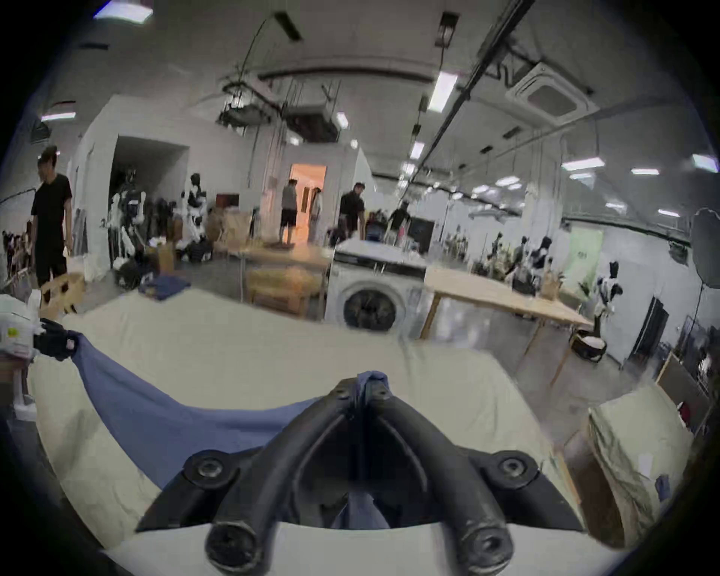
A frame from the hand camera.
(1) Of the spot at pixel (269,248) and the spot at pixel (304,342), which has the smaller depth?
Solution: The spot at pixel (304,342).
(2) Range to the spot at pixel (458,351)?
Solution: About 0.90 m.
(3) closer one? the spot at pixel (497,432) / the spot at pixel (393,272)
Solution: The spot at pixel (497,432).
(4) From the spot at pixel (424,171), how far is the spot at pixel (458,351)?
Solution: About 7.97 m.
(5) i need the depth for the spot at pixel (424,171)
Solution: About 7.04 m.
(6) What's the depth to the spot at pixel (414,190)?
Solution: About 7.25 m.
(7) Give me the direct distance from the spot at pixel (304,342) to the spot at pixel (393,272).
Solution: About 0.69 m.
